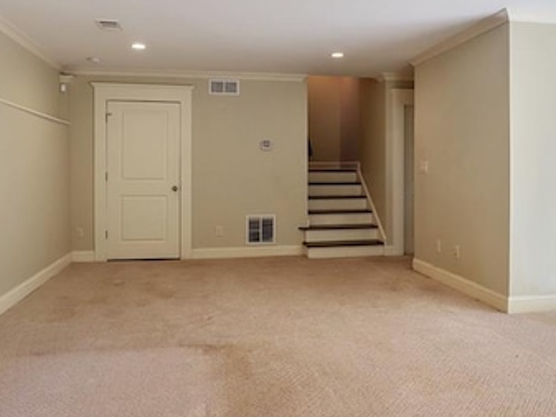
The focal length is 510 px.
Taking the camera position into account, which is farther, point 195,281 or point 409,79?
point 409,79

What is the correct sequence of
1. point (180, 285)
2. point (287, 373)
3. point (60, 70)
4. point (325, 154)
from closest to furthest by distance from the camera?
point (287, 373)
point (180, 285)
point (60, 70)
point (325, 154)

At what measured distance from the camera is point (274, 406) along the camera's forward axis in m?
2.45

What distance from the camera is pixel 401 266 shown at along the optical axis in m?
5.73

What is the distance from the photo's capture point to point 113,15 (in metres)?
3.84

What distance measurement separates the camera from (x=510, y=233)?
3832mm

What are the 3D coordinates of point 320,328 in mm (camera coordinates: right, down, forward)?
(309, 828, 3599)

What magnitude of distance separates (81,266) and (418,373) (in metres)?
4.36

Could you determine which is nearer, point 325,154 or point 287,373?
point 287,373

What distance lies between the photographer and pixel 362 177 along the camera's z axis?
7534 millimetres

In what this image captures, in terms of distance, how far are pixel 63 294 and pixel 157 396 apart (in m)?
2.45

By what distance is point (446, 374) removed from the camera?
276 cm

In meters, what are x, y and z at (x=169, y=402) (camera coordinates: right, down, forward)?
(-0.51, 0.92, 2.53)

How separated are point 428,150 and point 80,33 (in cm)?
341

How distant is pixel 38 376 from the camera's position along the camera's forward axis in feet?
9.41

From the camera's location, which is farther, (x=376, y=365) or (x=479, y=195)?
(x=479, y=195)

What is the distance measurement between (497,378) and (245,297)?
2.30 meters

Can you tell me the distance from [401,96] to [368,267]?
2.28 metres

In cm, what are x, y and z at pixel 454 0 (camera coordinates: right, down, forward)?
(123, -144, 337)

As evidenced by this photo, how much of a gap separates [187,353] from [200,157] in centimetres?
350

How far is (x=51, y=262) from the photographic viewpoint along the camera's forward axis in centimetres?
540

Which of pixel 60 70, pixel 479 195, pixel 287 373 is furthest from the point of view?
pixel 60 70

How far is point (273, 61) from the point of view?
219 inches
